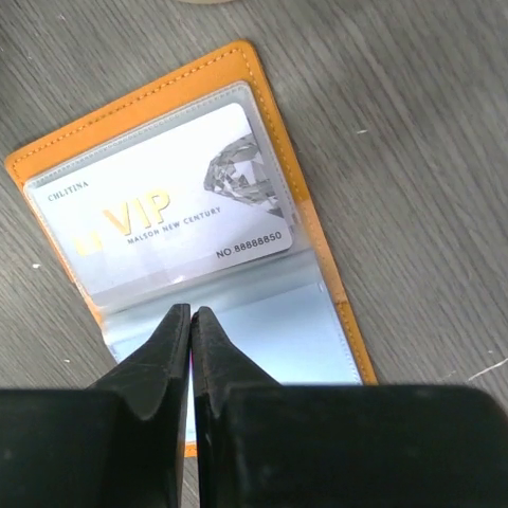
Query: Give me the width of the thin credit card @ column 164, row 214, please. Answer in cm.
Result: About 5.3 centimetres
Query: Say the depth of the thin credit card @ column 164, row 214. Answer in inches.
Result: About 6.5 inches
